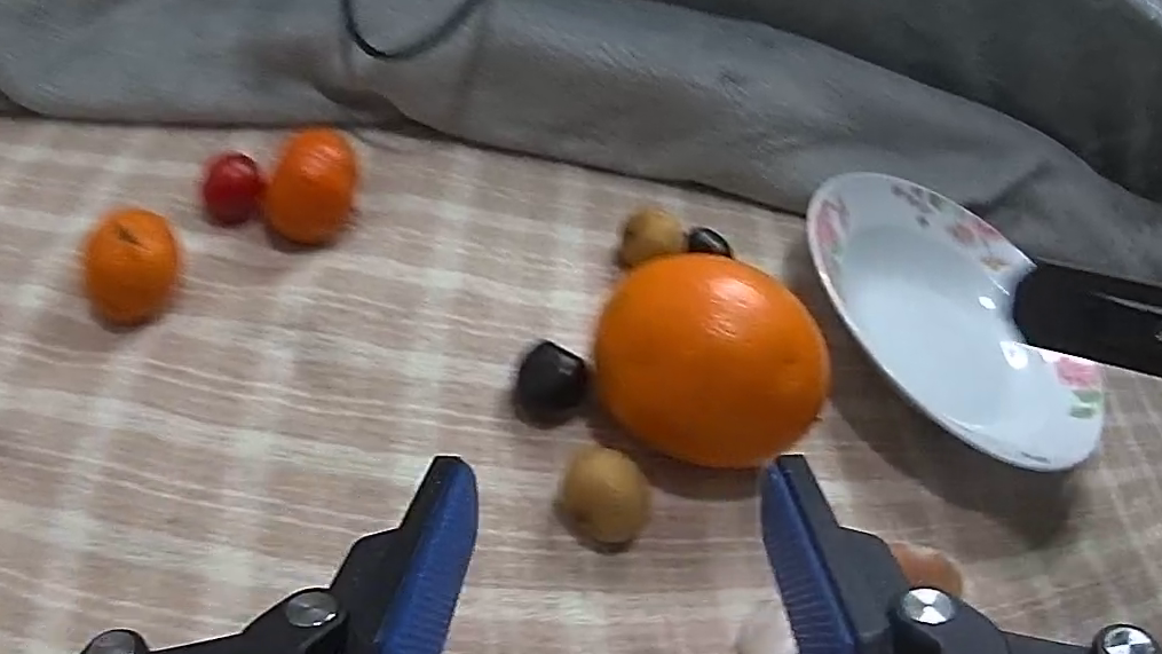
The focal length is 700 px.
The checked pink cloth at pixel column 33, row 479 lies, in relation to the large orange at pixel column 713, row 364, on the left side of it in the image.
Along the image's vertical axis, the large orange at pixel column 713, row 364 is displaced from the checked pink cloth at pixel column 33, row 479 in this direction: up.
